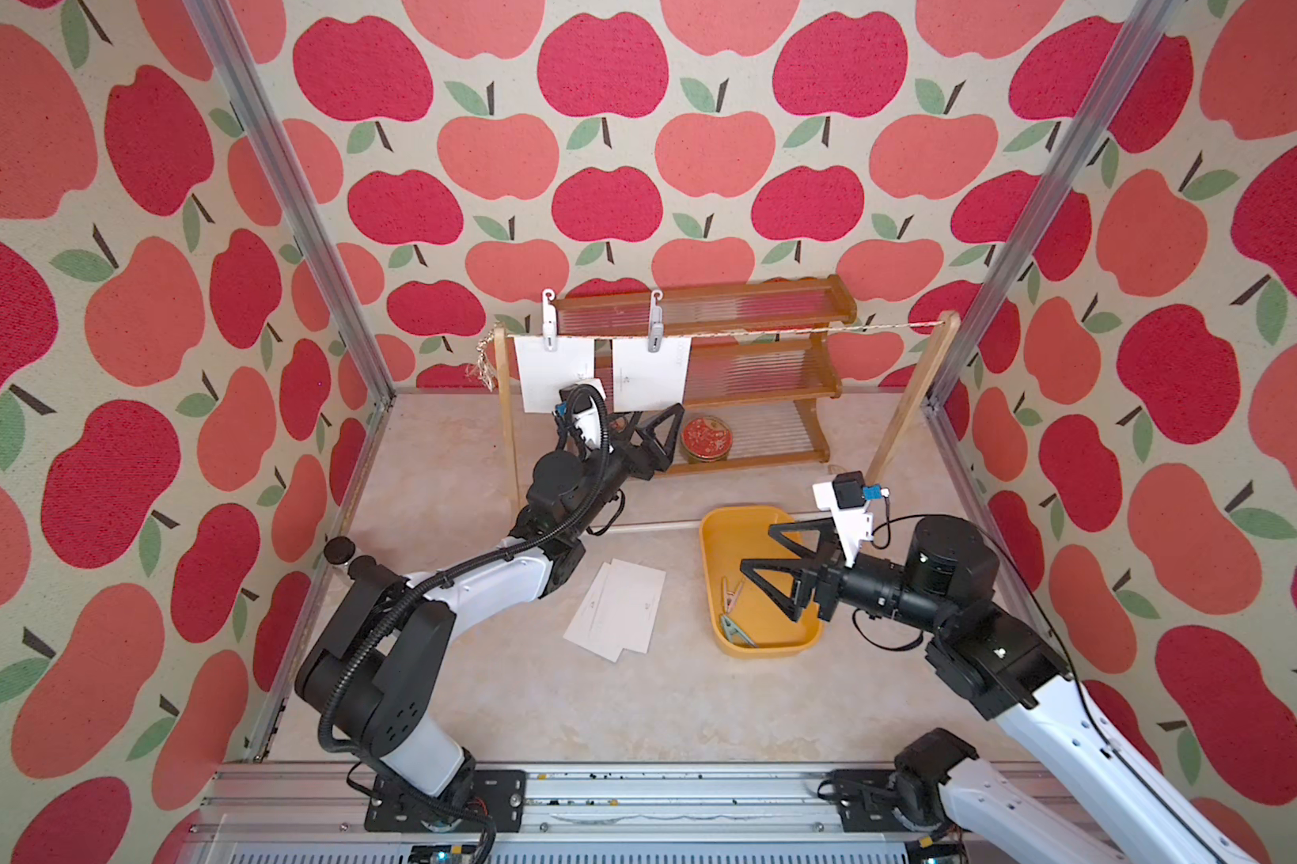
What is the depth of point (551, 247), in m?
1.029
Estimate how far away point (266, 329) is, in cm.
88.0
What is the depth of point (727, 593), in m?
0.932
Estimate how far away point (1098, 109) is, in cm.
81.9
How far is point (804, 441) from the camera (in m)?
1.150
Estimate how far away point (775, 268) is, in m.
1.064
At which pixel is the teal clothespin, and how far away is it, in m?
(730, 629), 0.890 m
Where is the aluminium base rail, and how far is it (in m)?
(585, 821), 0.742 m
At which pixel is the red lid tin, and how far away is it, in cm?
(704, 438), 110.2 cm
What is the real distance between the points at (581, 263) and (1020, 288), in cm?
77.1
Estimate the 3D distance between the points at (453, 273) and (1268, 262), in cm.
110.1
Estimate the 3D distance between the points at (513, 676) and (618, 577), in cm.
22.0
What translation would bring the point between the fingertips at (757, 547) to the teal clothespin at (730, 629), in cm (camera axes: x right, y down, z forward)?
0.6, 16.5, 22.0
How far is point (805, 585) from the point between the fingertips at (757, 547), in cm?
10.1
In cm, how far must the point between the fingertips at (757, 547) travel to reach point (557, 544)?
23.3
